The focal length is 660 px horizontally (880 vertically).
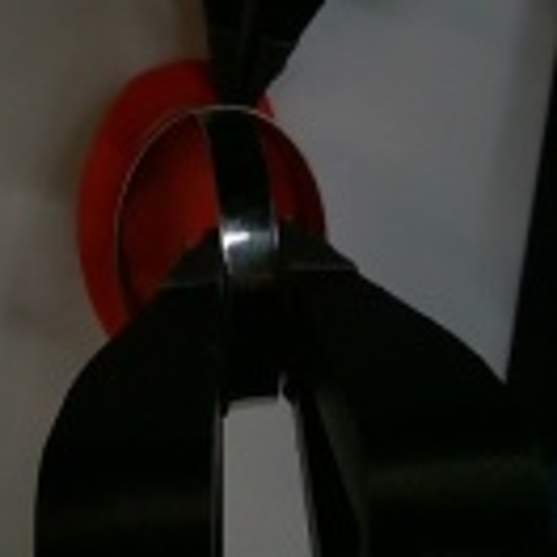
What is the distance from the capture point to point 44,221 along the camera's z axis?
0.28 metres

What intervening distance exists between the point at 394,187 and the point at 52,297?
0.17 metres

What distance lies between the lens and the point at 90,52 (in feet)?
0.95

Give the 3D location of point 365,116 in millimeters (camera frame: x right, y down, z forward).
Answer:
(42, -60, 323)

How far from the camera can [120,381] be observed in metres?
0.09

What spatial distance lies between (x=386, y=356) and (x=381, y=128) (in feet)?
0.81

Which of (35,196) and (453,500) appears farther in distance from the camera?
(35,196)

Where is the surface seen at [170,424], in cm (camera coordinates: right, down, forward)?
(-1.3, 1.3, 7.8)

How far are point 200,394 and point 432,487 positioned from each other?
0.03m

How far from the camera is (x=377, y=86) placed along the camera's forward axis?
32.5 centimetres

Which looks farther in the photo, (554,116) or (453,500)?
(554,116)

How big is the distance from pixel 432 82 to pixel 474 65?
0.02m

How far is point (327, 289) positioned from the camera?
11.1cm

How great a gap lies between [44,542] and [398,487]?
0.04 meters

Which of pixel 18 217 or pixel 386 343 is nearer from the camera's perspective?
pixel 386 343

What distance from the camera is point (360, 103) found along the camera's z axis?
0.32 m

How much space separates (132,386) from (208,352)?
0.01m

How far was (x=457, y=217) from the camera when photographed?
13.25 inches

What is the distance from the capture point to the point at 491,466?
2.99 inches

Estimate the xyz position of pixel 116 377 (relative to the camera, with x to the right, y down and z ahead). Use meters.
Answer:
(-0.021, 0.010, 0.086)

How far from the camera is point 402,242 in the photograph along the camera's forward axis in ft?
1.08
